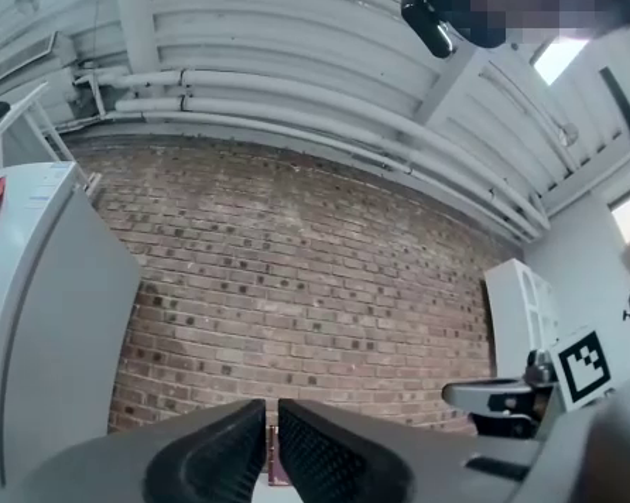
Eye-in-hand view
what's the real distance the point at x=336, y=385 to the point at x=365, y=380 Approx. 143 mm.
Is the point at x=365, y=380 more remote from the camera than the point at x=225, y=341? Yep.
Please compare the point at x=141, y=240 and the point at x=459, y=338 and say which is nearer to the camera. The point at x=141, y=240.
Any idea how far the point at x=225, y=341 is from the point at x=328, y=158? Approx. 1363 mm.
